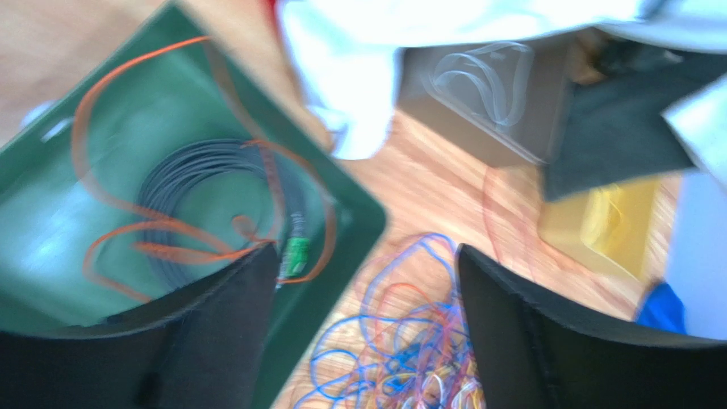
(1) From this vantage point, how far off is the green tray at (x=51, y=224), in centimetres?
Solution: 22.1 centimetres.
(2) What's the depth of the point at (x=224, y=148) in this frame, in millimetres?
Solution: 272 millimetres.
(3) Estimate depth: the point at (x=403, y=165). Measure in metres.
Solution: 0.365 metres.
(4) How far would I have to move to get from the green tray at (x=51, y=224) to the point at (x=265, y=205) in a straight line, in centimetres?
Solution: 13.2 centimetres.
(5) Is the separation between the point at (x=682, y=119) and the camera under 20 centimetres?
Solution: No.
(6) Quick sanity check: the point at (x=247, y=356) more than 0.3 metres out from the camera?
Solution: No.
